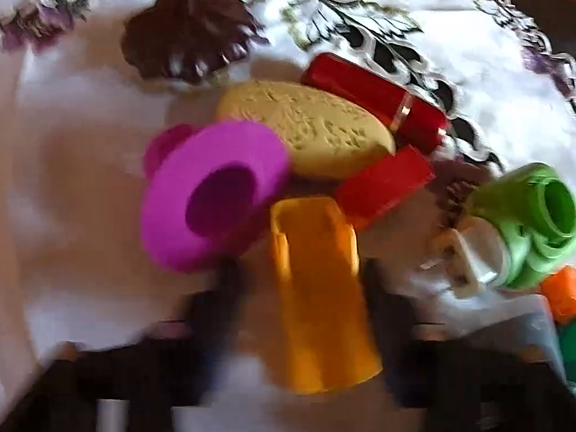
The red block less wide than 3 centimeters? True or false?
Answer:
true
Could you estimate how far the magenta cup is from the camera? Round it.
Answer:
Estimated at 11 centimeters.
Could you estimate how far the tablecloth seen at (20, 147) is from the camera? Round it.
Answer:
I'd estimate 12 centimeters.
